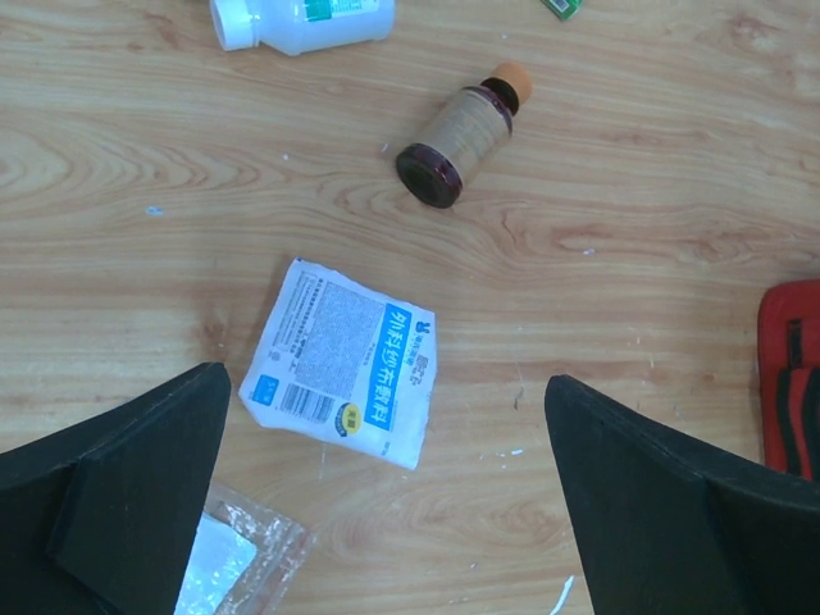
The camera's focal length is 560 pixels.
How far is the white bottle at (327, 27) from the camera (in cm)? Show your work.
Real size ≈ 10.2 cm
Edges: (215, 27), (391, 27)
Size in pixels = 391 - 215 = 176 px
Depth = focal length · real size / size in pixels = 560 · 10.2 / 176 = 32.5 cm
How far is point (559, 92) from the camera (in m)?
0.399
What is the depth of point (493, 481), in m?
0.366
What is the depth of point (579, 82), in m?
0.404
